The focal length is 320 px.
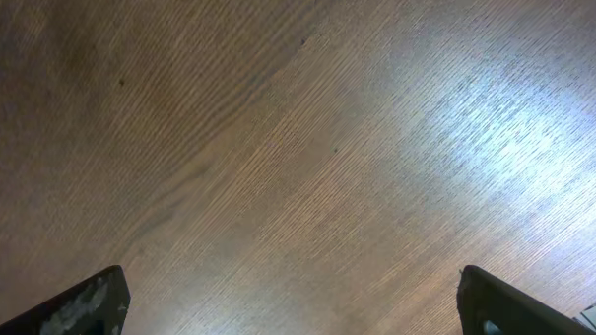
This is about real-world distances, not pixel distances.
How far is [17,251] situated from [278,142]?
0.24 metres

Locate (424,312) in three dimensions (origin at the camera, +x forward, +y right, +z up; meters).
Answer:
(0.310, 0.122, -0.141)

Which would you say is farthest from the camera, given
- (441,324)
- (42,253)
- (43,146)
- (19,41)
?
(441,324)

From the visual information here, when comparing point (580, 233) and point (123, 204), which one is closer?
point (123, 204)

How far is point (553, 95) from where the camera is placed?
0.762ft

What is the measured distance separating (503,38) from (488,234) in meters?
0.16

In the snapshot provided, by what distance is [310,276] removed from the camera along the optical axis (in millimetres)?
286

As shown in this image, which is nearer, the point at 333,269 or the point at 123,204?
the point at 123,204

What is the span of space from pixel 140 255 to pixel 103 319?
8.09 inches

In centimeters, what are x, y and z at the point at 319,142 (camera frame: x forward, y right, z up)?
(23.7, 1.6, 1.9)

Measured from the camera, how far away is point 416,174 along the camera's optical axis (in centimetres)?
25.2

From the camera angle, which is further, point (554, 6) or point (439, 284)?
point (439, 284)

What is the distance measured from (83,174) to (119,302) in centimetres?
18.7

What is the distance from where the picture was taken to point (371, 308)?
304mm

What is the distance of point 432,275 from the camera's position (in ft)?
0.96

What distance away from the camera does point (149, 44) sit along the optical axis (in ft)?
0.68

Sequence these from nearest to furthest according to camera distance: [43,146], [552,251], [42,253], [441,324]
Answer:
1. [43,146]
2. [42,253]
3. [552,251]
4. [441,324]

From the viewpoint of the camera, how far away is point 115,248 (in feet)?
0.87

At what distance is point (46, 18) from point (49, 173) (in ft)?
0.36

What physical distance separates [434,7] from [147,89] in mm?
199

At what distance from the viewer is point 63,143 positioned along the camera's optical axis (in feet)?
0.75

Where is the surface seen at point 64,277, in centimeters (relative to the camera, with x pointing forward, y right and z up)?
(27.3, -20.2, -9.5)

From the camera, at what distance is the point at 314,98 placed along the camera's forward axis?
0.23 m
